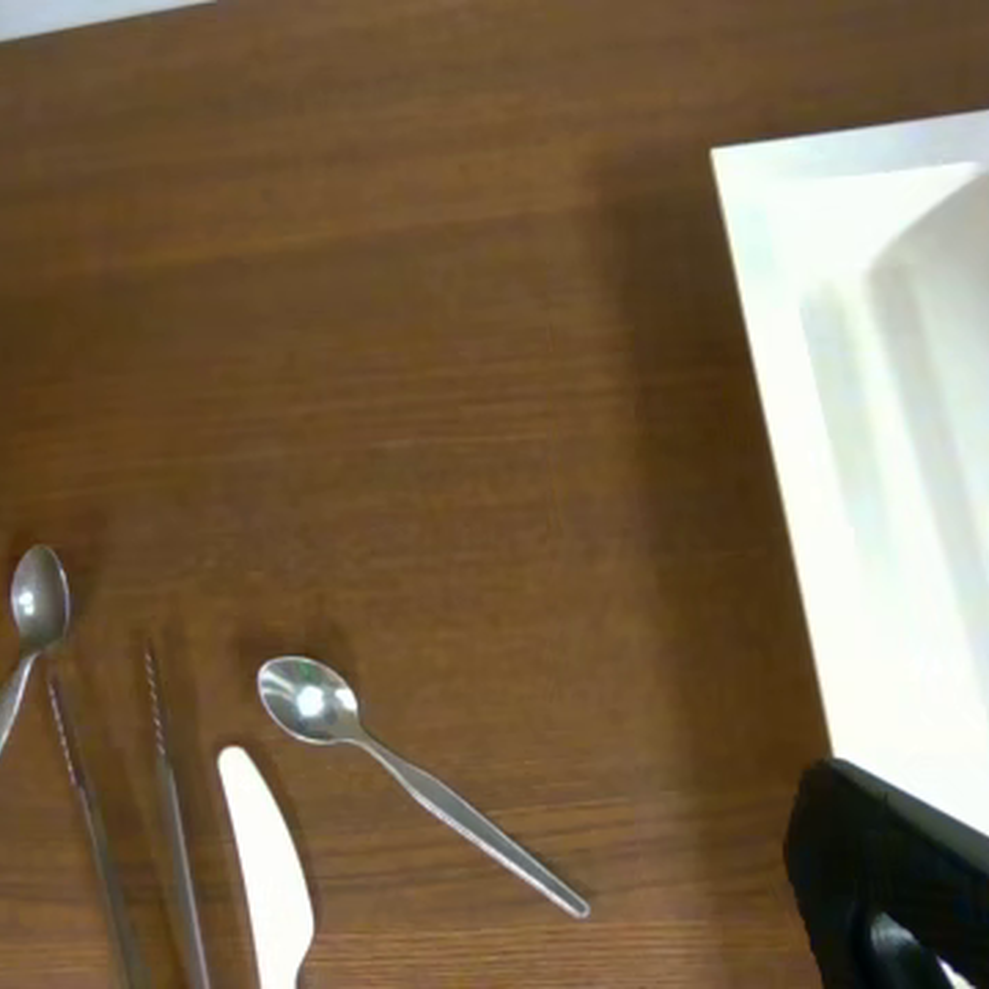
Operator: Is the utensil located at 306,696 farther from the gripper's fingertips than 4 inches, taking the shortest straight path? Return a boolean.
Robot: True
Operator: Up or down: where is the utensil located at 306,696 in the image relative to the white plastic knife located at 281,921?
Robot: Up.
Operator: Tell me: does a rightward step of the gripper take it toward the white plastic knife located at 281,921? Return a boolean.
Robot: False
